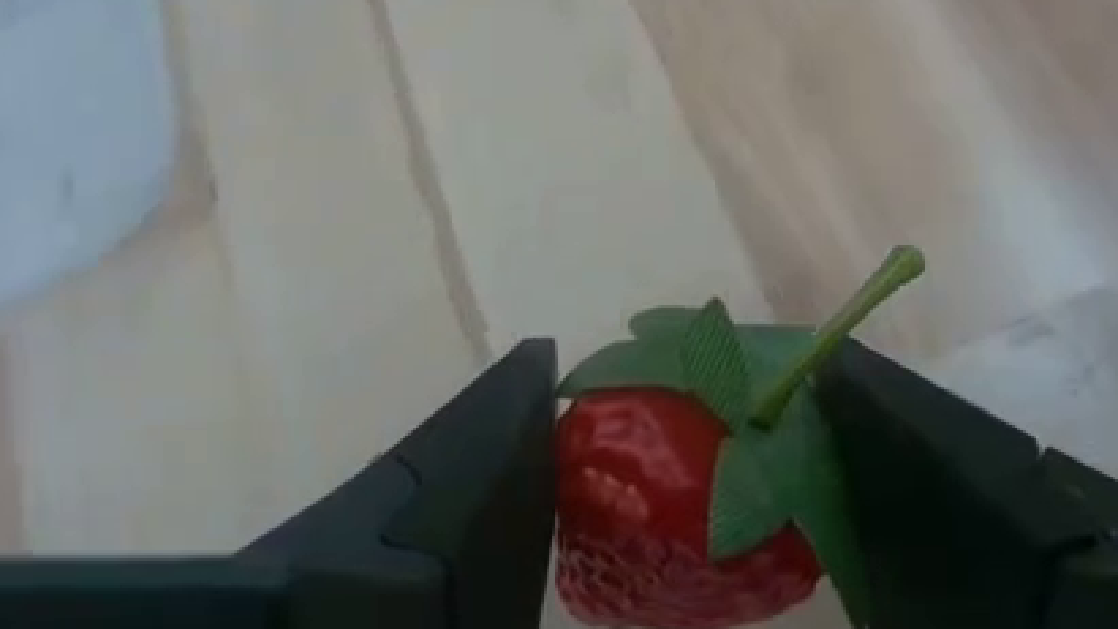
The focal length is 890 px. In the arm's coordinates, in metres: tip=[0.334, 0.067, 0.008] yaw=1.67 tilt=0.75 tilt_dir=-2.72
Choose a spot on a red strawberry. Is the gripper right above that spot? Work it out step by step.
Red strawberry: at (678, 507)
Spot straight below the gripper: (689, 367)
Offset right in the image ~ 0.001 m
Offset up in the image ~ -0.017 m
Image right, in the arm's axes = (cos(yaw), sin(yaw)) = (cos(1.67), sin(1.67)) = (-0.099, 0.995)
Image up, in the arm's axes = (-sin(yaw), cos(yaw)) = (-0.995, -0.099)
Move = offset right * image right + offset up * image up = 0.001 * (-0.099, 0.995) + (-0.017) * (-0.995, -0.099) = (0.017, 0.003) m
New position = tip + move = (0.334, 0.067) + (0.017, 0.003) = (0.351, 0.070) m
Length of the move = sqrt(0.017**2 + 0.003**2) = 0.017 m
Lined up (within 0.02 m)? 0.017 < 0.02, so yes
